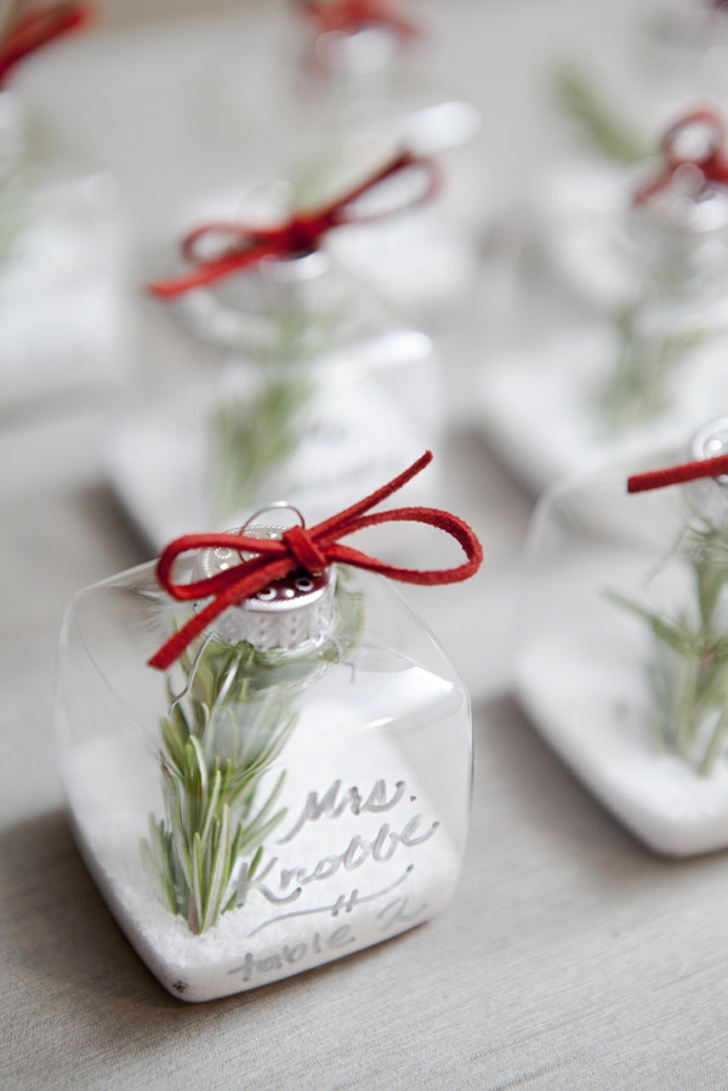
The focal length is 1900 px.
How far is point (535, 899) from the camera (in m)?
0.353
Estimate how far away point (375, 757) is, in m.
0.322
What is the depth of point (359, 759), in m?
0.320
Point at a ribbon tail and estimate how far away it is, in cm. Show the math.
Location: (216, 609)
Edge pixels: (148, 664), (291, 557)
Size in pixels = sqrt((291 - 148)^2 + (664 - 557)^2) = 179 px
Actual size: about 2.8 cm
Distance = focal length * actual size / size in pixels = 1900 * 2.8 / 179 = 29.7 cm
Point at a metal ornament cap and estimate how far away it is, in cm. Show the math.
Location: (273, 603)
Edge pixels: (195, 561), (329, 632)
Size in pixels = sqrt((329 - 195)^2 + (632 - 561)^2) = 152 px
Actual size: about 2.5 cm
Distance = focal length * actual size / size in pixels = 1900 * 2.5 / 152 = 31.2 cm
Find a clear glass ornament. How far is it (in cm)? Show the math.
Location: (261, 774)
Edge pixels: (61, 651), (454, 887)
Size in pixels = sqrt((454 - 61)^2 + (887 - 651)^2) = 458 px
Actual size: about 7.8 cm
Distance = focal length * actual size / size in pixels = 1900 * 7.8 / 458 = 32.4 cm
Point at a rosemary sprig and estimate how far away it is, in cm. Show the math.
Location: (228, 763)
Edge pixels: (170, 909), (341, 574)
Size in pixels = sqrt((341 - 170)^2 + (909 - 574)^2) = 376 px
Actual size: about 6.2 cm
Distance = focal length * actual size / size in pixels = 1900 * 6.2 / 376 = 31.3 cm
